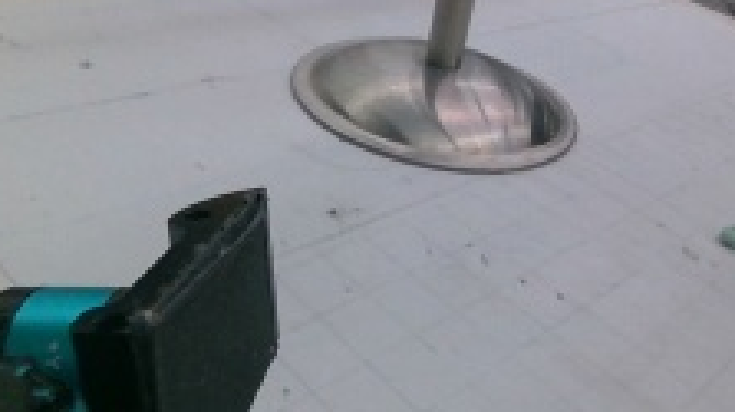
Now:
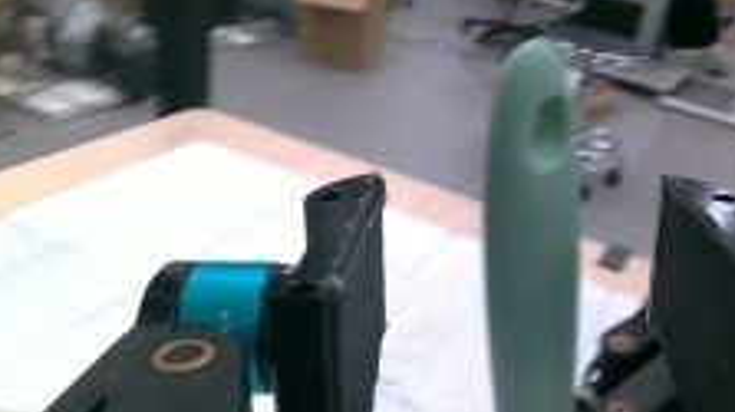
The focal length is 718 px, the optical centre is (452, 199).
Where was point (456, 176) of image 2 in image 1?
hidden
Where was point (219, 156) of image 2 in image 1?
out of view
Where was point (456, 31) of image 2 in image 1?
out of view
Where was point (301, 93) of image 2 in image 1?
hidden
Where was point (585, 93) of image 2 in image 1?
out of view
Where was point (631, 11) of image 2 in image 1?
out of view
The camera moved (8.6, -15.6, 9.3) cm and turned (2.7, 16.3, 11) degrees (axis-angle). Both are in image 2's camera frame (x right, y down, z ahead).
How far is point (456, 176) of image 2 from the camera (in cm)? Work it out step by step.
Match in image 1: hidden, so can't triangulate
Depth ≈ 219.8 cm
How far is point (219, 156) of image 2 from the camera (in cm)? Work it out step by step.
Match in image 1: out of view, so can't triangulate
Depth ≈ 61.7 cm
